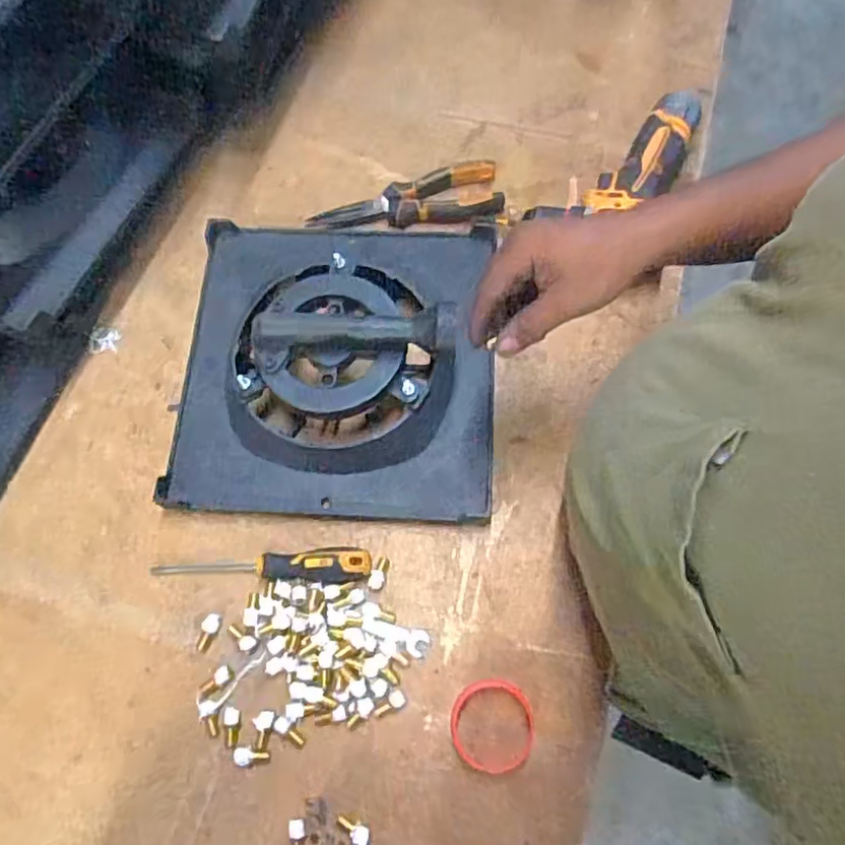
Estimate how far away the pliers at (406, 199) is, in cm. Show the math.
Opposite edges: (306, 220), (504, 199)
Physical size parallel to the image plane: about 21.6 cm
Size in the image = sqrt((504 - 306)^2 + (220 - 199)^2) = 199 px
Focal length: about 640 px
Depth = focal length * physical size / size in the image = 640 * 21.6 / 199 = 69.5 cm
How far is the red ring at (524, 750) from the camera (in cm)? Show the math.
Opposite edges: (491, 679), (491, 775)
Physical size parallel to the image plane: about 8.0 cm
Size in the image = 775 - 679 = 96 px
Depth = focal length * physical size / size in the image = 640 * 8.0 / 96 = 53.3 cm
